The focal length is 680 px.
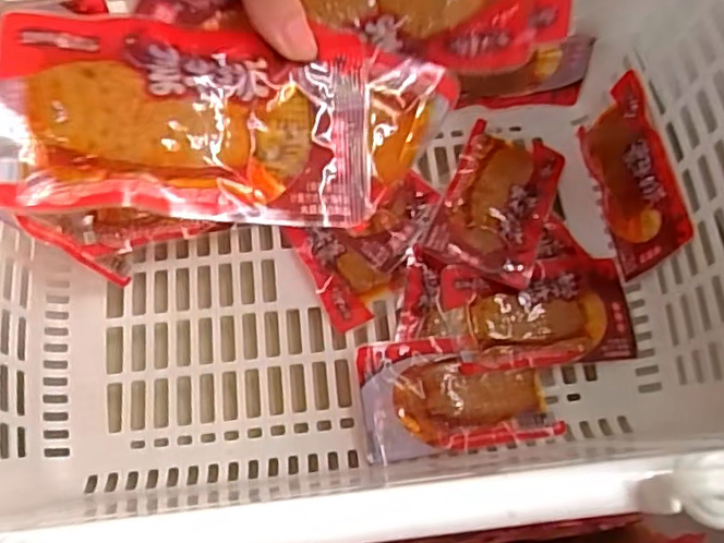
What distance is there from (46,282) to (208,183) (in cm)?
24.2

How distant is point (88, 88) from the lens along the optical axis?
207 mm

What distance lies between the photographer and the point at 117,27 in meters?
0.217

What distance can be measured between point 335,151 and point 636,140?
24.6cm

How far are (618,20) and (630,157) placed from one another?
3.21 inches

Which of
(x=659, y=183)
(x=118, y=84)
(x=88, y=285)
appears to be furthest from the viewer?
(x=88, y=285)

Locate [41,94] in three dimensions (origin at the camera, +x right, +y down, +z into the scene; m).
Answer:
(-0.097, -0.054, 0.206)

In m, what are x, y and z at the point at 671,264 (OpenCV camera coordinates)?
(0.174, -0.004, 0.383)

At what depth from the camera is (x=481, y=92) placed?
1.462ft

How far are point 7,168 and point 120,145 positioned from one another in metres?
0.032

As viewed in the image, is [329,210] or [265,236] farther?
[265,236]

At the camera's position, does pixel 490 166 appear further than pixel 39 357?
Yes

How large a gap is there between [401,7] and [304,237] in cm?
21.7

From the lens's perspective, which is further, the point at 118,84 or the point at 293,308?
the point at 293,308

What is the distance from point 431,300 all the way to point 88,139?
0.244 metres

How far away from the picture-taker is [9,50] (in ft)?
0.681

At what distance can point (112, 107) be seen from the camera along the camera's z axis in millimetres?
207

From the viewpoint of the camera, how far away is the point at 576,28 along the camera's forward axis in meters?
0.414

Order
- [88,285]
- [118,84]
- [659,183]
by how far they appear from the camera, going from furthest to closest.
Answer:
[88,285] → [659,183] → [118,84]

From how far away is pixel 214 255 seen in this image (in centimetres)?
42.9

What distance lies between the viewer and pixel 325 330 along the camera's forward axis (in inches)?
16.32

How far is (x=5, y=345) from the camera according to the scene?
1.200 feet

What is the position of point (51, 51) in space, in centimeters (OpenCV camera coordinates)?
(-9.6, -6.8, 21.1)
